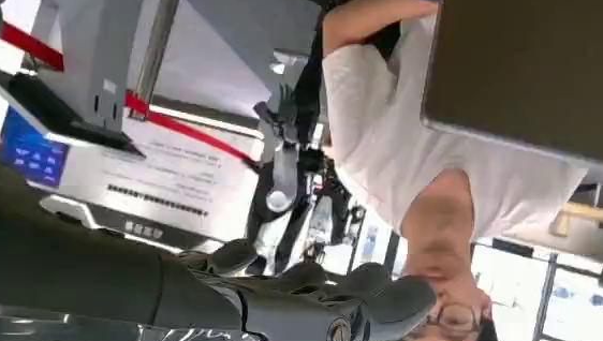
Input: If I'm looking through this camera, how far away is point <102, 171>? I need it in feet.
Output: 27.5 ft.
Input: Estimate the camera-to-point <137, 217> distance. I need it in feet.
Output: 27.2 ft.
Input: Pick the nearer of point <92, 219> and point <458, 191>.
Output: Point <458, 191>.
